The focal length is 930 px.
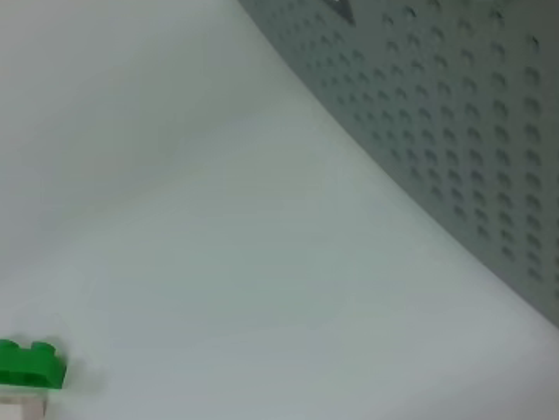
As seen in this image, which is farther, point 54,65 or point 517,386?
point 54,65

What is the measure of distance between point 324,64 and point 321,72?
1.0 centimetres

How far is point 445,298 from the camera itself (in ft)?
1.062

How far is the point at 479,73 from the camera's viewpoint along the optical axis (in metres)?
0.223

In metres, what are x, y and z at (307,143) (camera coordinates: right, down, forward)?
(0.011, -0.026, 0.371)

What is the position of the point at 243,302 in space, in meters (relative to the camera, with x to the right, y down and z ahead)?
(-0.013, 0.034, 0.343)

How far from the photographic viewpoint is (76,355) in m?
0.351

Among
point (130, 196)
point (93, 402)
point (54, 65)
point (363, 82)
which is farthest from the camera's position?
point (54, 65)

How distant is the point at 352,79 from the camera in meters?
0.305

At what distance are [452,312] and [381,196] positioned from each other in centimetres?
5.3

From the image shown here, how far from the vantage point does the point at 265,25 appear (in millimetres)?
373

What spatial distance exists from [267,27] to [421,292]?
0.401 ft

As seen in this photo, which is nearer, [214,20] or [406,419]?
[406,419]

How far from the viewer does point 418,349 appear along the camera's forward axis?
1.041 ft

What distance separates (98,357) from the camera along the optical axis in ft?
1.143

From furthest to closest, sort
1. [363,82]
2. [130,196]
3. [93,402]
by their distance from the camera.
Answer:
[130,196]
[93,402]
[363,82]

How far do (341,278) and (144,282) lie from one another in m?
0.077

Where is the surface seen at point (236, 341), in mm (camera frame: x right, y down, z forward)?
(-16, 48, 337)

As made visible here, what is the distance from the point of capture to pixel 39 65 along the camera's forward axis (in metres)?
0.433

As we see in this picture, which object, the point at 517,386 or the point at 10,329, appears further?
the point at 10,329

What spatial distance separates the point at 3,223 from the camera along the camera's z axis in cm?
39.3

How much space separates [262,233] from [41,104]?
133 millimetres

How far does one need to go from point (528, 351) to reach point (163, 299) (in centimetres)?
13.2
